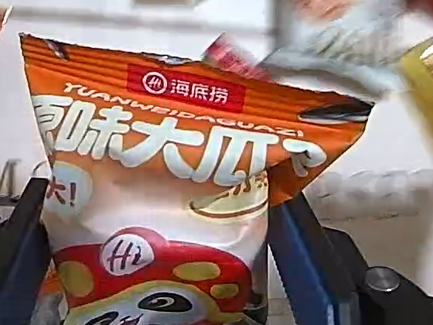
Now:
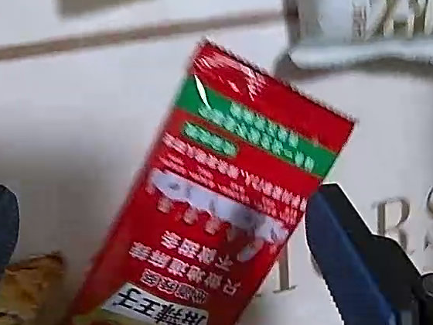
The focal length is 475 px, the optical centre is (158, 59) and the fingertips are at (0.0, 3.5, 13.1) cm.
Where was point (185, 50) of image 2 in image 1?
[207, 39]
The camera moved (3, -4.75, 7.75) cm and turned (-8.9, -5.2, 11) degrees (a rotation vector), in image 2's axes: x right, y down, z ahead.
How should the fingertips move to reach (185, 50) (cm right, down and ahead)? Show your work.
Match in image 1: (207, 39)
Lens distortion: small
With the camera's turn undone = (207, 39) rotated by (8.9, 5.2, -11) degrees = (240, -50)
Disparity in y = -50 - 50 = -100 px
Pixels from centre = -50 - 59 = -109 px
Depth = (focal length × move down - pixels from centre × move ahead) / disparity = (475 × (-4.75) - (-109) × 7.75) / (-100) = (-2256.25 - (-844.75)) / (-100) = -1411.5 / (-100) = 14.1 cm
Right of the camera = (x - centre x) × depth / focal length = (185 - 158) × 14.1 / 475 = 0.8 cm
Down from the camera = (y - centre y) × depth / focal length = (50 - 59) × 14.1 / 475 = -0.3 cm
From the fingertips = (right, down, depth) - fingertips = (0.8, -0.3, 14.1) - (0.0, 3.5, 13.1) = (0.8, -3.8, 1.0) cm
Between the fingers? no
